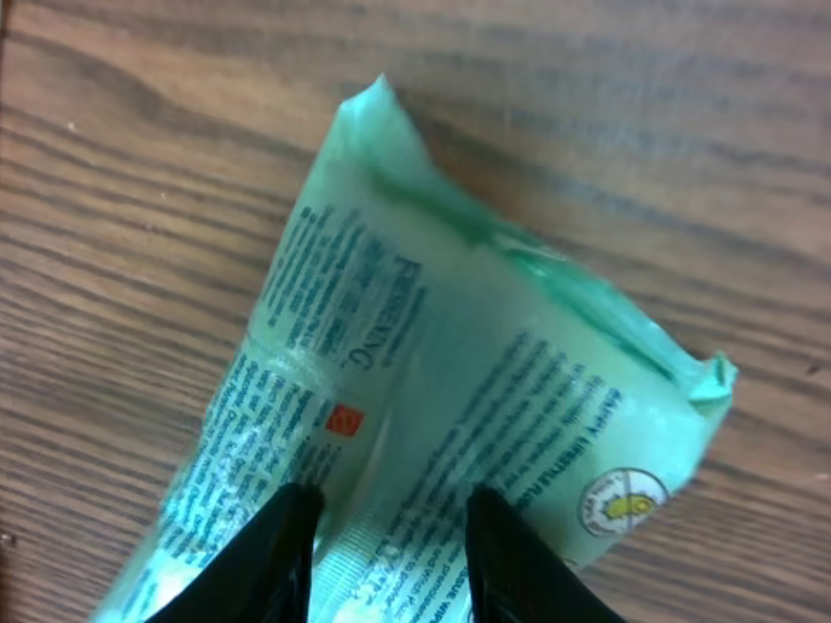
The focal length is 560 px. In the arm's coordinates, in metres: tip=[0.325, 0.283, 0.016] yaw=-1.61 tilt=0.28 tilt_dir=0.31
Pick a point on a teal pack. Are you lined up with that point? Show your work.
Teal pack: pixel (452, 366)
Where the gripper would land: (393, 515)
Gap right in the picture ≈ 0.010 m
Gap up in the picture ≈ 0.026 m
Picture right, in the arm's axes = (cos(yaw), sin(yaw)) = (cos(-1.61), sin(-1.61)) = (-0.039, -0.999)
Picture up, in the arm's axes = (-sin(yaw), cos(yaw)) = (0.999, -0.039)
Move = gap right × picture right + gap up × picture up = 0.010 × (-0.039, -0.999) + 0.026 × (0.999, -0.039) = (0.026, -0.011) m
Target = tip + move = (0.325, 0.283) + (0.026, -0.011) = (0.351, 0.272) m
Distance to move = √(0.026² + (-0.011)²) = 0.028 m
Lined up (within 0.02 m)? 0.028 ≥ 0.02, so no
